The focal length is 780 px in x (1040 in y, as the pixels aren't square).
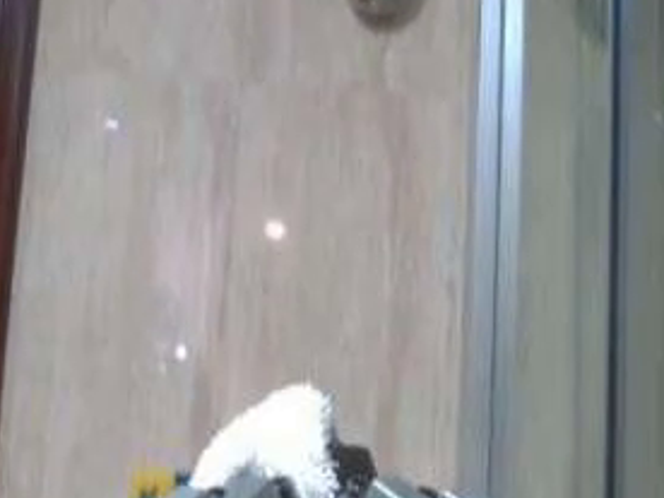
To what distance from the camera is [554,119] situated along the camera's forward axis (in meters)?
0.848

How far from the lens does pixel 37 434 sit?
2.763 feet

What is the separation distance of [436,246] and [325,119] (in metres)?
0.160

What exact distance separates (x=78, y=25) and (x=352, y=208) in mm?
357

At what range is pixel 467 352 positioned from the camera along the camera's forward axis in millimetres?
835

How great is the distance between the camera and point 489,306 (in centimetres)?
80.9

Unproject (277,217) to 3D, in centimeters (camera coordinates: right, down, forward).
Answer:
(-6.1, -2.6, 85.9)

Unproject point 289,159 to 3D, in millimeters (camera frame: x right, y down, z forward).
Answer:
(-48, -74, 866)

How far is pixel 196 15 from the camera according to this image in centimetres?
88.5

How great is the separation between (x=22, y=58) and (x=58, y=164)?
0.102 metres

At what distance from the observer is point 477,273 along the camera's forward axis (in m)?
0.819

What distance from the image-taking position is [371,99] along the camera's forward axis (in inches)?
34.31

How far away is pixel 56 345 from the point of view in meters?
0.852

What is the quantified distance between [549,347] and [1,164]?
2.007 feet

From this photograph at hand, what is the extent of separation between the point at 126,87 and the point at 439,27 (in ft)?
1.172

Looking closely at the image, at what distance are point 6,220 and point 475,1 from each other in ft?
1.824

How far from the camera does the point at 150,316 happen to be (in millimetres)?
852

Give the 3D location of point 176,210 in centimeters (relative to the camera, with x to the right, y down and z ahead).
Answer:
(-17.4, -3.2, 86.3)
